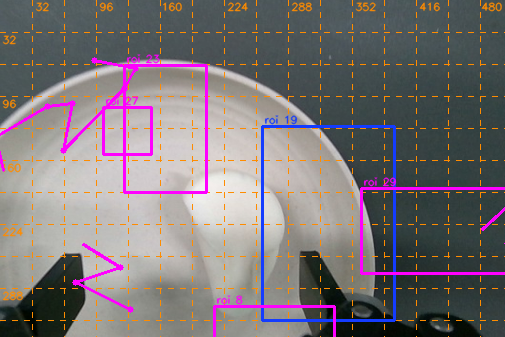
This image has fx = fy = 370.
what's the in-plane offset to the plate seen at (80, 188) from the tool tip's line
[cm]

5.8 to the left, then 3.4 up

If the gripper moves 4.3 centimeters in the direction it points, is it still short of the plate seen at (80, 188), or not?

nope

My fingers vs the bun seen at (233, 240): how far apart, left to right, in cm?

1.9 to the right

